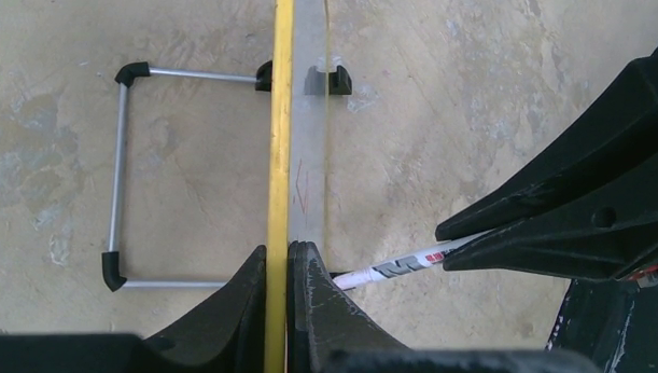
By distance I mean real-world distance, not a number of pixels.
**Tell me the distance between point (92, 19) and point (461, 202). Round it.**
0.32 m

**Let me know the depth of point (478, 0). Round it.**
0.42 m

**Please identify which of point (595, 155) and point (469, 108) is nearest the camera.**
point (595, 155)

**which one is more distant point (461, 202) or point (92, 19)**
point (461, 202)

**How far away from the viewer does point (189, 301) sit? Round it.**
0.32 m

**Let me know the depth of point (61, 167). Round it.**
0.30 m

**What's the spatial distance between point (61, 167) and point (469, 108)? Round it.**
0.32 m

